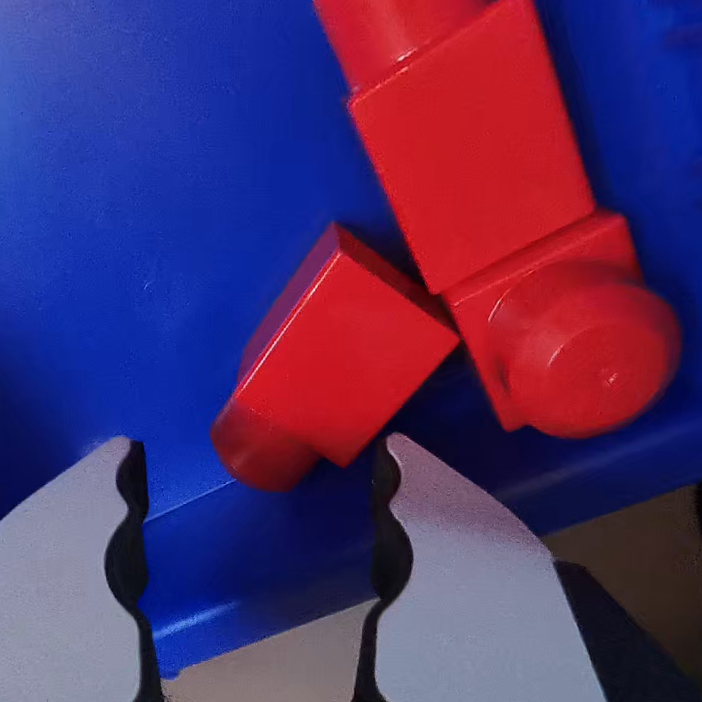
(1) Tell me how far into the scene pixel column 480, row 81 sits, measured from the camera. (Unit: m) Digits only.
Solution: 0.12
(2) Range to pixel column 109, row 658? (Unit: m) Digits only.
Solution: 0.07
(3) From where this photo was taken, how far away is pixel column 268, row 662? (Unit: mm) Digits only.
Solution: 204
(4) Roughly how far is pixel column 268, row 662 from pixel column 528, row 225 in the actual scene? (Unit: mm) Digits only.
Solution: 162
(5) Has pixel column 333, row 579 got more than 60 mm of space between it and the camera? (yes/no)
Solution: yes
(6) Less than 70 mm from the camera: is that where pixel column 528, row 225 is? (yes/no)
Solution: no
